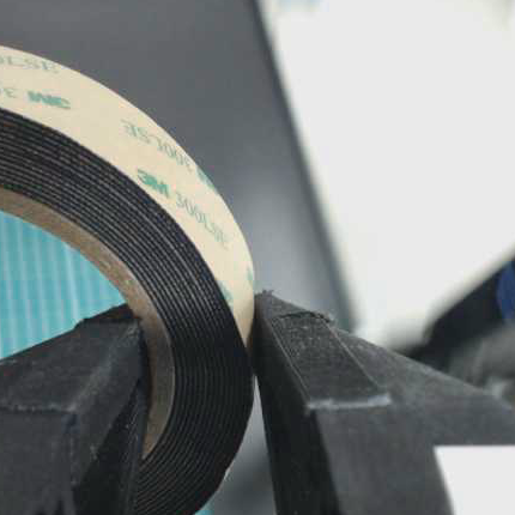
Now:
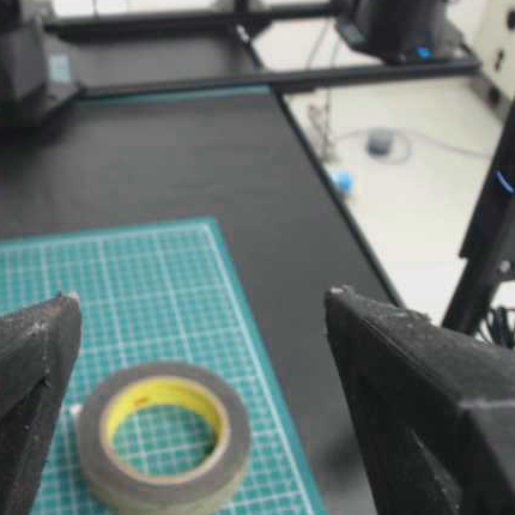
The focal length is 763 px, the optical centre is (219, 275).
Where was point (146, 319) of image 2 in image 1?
[38, 310]
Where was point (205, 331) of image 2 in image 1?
hidden
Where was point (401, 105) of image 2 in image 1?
out of view
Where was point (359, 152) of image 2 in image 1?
out of view
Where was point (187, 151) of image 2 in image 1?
[116, 40]
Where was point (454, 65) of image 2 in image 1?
out of view
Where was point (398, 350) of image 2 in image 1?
on the gripper
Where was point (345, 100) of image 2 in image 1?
out of view
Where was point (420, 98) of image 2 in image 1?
out of view
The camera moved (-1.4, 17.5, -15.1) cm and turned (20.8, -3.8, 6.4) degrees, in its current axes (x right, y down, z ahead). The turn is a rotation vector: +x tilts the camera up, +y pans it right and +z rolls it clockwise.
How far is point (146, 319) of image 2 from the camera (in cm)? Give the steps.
Match in image 1: (38, 310)
Lens distortion: small
Corrected for the turn = (38, 310) rotated by (-20.8, 3.8, -6.4) degrees = (99, 622)
Shift in y = 622 - 319 = 303 px
Pixels from centre = 622 - 275 = 347 px
Depth = (focal length · move down - pixels from centre · move ahead) / shift = (763 · 17.5 - 347 · (-15.1)) / 303 = (13352.5 - (-5239.7)) / 303 = 18592.2 / 303 = 61.4 cm
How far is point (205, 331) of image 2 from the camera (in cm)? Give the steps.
Match in image 1: hidden, so can't triangulate
Depth ≈ 60.8 cm
